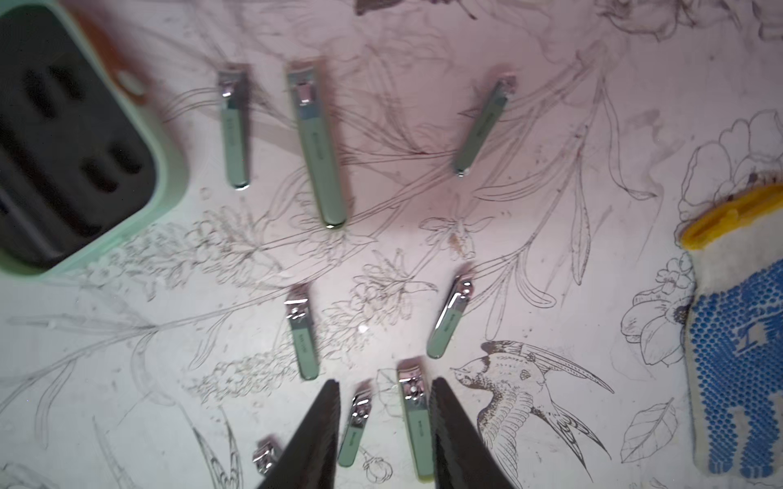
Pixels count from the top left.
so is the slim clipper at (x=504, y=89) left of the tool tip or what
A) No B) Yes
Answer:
A
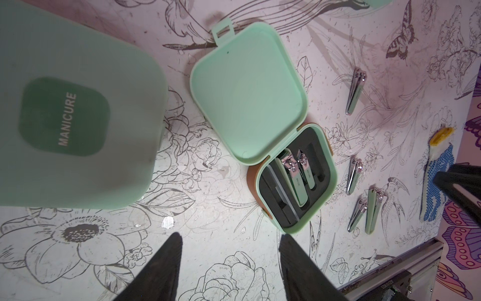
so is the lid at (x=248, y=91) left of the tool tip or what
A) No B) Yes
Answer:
A
